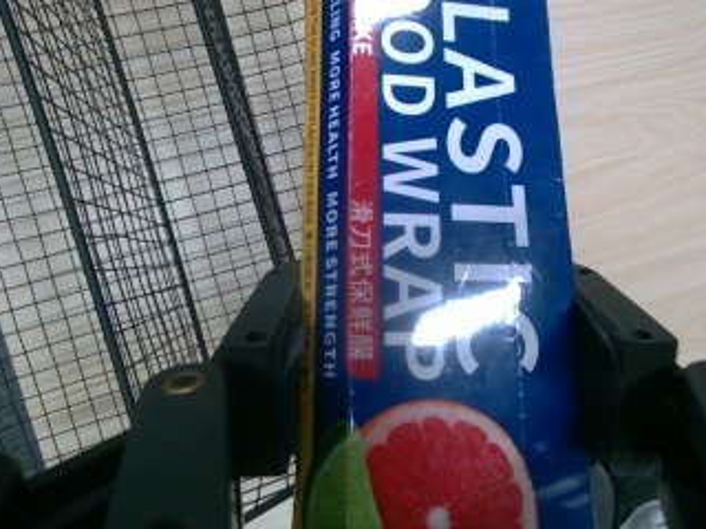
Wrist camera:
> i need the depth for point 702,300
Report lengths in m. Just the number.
0.382
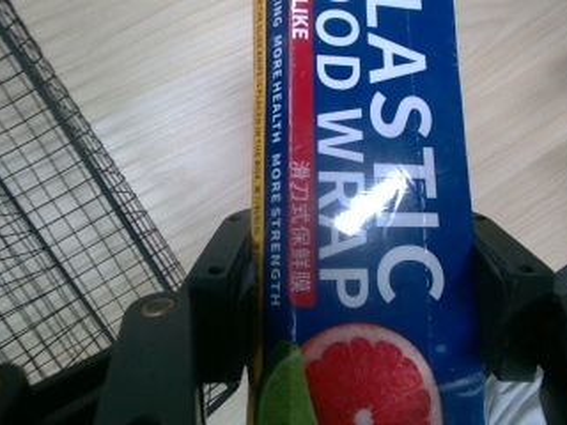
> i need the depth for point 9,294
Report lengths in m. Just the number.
0.287
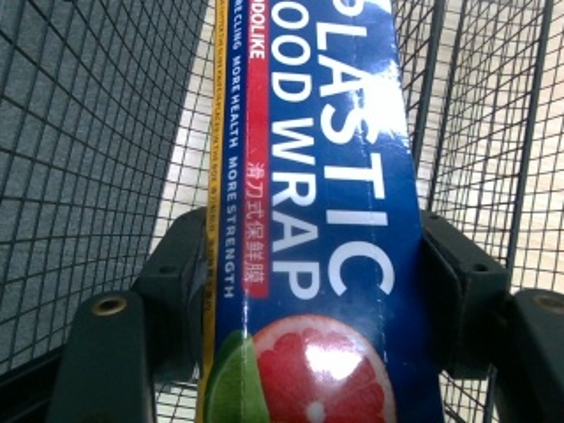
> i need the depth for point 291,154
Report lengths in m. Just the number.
0.084
